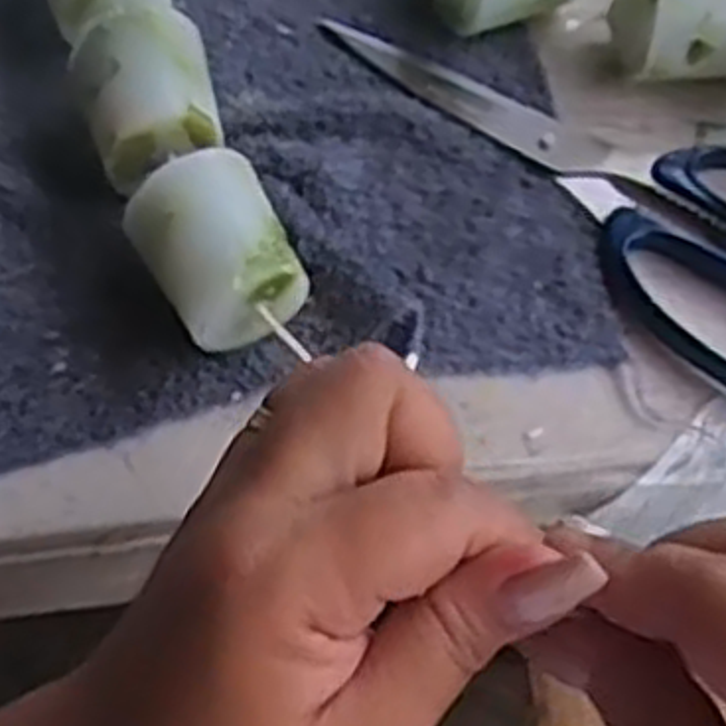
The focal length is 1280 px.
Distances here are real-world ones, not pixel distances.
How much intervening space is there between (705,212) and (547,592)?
0.18m

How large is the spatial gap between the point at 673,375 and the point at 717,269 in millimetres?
37

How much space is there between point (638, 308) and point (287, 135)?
115mm

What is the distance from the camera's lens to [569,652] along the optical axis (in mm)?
249

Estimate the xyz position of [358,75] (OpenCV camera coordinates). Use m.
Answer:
(-0.002, -0.089, 0.407)

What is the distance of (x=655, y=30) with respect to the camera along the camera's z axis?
391mm

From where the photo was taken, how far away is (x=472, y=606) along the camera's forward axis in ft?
0.77

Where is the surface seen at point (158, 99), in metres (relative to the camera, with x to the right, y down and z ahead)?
(-0.056, -0.072, 0.353)

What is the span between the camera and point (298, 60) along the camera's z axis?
410mm

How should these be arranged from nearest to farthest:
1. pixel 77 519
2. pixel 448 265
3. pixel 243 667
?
1. pixel 243 667
2. pixel 77 519
3. pixel 448 265

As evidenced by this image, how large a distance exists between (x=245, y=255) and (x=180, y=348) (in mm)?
35

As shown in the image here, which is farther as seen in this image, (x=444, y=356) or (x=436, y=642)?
(x=444, y=356)

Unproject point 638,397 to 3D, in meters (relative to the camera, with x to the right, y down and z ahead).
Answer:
(0.075, 0.010, 0.358)

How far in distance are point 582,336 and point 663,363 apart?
23 millimetres

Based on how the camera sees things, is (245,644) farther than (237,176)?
No

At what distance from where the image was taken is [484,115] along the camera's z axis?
0.40 metres

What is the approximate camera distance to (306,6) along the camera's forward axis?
0.42 meters

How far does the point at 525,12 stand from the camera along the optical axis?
408mm

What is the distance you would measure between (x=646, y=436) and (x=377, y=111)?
12.8 centimetres

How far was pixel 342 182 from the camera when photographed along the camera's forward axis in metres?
0.38

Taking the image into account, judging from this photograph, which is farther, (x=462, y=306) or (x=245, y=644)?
(x=462, y=306)

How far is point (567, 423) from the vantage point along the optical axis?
1.158ft

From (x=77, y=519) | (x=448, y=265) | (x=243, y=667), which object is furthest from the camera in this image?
(x=448, y=265)
